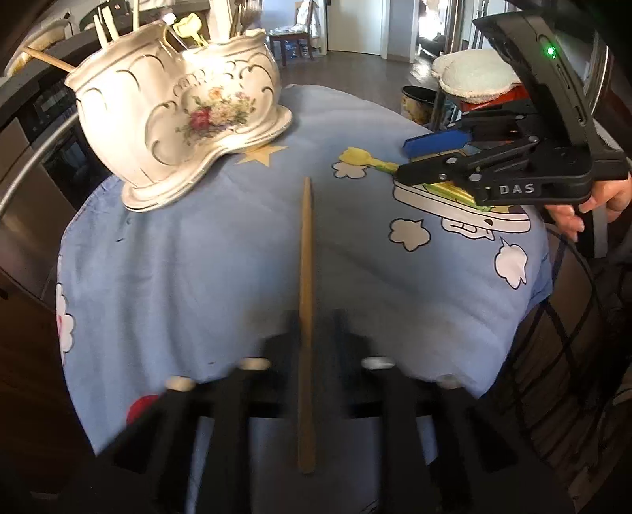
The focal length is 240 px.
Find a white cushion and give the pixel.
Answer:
[474,75]

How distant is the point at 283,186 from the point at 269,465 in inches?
7.39

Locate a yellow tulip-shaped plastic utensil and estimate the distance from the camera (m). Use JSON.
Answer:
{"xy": [360, 156], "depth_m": 0.203}

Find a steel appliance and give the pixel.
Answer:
(24,178)

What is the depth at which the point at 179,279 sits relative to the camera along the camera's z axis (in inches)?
5.66

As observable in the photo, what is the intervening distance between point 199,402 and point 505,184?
0.165 meters

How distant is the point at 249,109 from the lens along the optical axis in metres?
0.166

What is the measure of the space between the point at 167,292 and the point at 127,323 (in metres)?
0.038

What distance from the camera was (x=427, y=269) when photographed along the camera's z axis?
0.463 feet

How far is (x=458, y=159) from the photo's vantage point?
12.6cm

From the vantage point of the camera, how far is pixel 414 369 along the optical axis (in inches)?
4.30

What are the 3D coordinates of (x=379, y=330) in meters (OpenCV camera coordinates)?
(0.036, 0.038, 0.123)

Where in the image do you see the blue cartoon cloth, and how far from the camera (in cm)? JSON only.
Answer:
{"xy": [198, 257], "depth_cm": 15.3}

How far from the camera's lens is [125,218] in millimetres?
174

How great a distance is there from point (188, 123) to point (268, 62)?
0.082 meters

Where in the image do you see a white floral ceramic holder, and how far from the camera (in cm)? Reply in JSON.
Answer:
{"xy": [178, 115], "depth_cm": 12.7}

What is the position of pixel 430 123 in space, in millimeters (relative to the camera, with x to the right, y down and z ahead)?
(412, -478, 685)

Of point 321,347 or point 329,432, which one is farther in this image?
point 321,347

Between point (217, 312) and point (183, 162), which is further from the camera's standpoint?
point (183, 162)

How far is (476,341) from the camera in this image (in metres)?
0.113

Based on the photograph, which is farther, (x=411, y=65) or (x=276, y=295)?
(x=411, y=65)

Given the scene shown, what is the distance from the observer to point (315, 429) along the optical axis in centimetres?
9.6

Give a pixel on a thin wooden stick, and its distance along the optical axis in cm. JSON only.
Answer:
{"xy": [306, 257], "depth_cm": 14.6}
